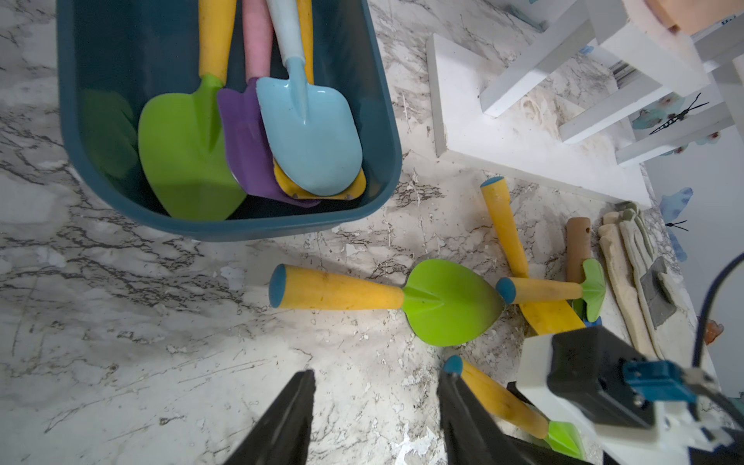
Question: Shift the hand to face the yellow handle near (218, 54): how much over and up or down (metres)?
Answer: left by 0.11 and up by 0.11

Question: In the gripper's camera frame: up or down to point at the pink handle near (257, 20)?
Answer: up

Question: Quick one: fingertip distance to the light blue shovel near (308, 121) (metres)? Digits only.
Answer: 0.18

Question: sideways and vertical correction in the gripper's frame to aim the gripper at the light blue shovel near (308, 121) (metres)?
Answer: left by 0.05 and up by 0.07

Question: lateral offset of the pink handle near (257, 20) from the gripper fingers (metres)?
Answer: left by 0.09

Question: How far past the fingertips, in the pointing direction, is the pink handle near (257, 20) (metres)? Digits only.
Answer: 0.19

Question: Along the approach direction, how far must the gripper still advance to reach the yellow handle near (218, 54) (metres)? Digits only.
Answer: 0.16

